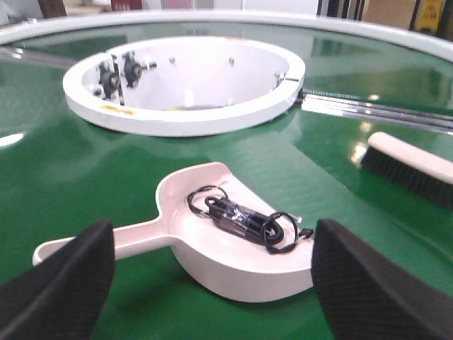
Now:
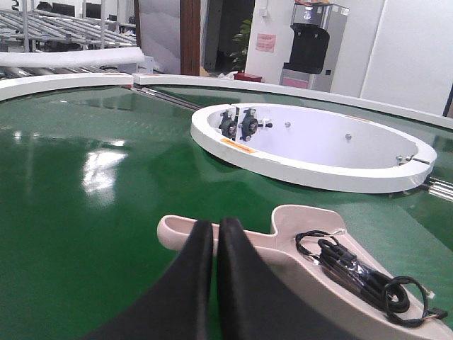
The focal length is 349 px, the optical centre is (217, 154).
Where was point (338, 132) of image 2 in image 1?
[222, 58]
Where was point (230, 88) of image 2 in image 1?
[104, 27]
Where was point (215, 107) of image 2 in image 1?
[88, 61]
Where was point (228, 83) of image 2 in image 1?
[100, 21]
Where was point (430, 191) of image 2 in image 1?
[302, 106]
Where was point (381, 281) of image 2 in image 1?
[260, 221]
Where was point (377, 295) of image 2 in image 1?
[257, 234]
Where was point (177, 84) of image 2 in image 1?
[40, 35]
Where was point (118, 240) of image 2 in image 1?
[9, 260]
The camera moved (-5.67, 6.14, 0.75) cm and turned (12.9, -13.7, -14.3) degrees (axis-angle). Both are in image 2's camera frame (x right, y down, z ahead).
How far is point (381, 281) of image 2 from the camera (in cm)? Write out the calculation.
In image 1: (260, 221)
Lens distortion: small
Without the rotation = (260, 221) rotated by (-12.9, 13.7, 14.3) degrees = (324, 335)
Disparity in x = 324 − 381 = -57 px
Pixels from centre = 324 − 217 = 107 px
Depth = (focal length × move right − pixels from centre × move ahead) / disparity = (349 × (-5.67) − 107 × 0.75) / (-57) = (-1978.83 − 80.25) / (-57) = -2059.08 / (-57) = 36.1 cm
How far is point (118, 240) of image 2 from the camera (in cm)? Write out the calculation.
In image 1: (9, 260)
Lens distortion: small
Without the rotation = (9, 260) rotated by (-12.9, 13.7, 14.3) degrees = (71, 290)
Disparity in y = 290 − 240 = 50 px
Pixels from centre = 290 − 154 = 136 px
Depth = (focal length × move down − pixels from centre × move ahead) / disparity = (349 × 6.14 − 136 × 0.75) / 50 = (2142.86 − 102) / 50 = 2040.86 / 50 = 40.8 cm
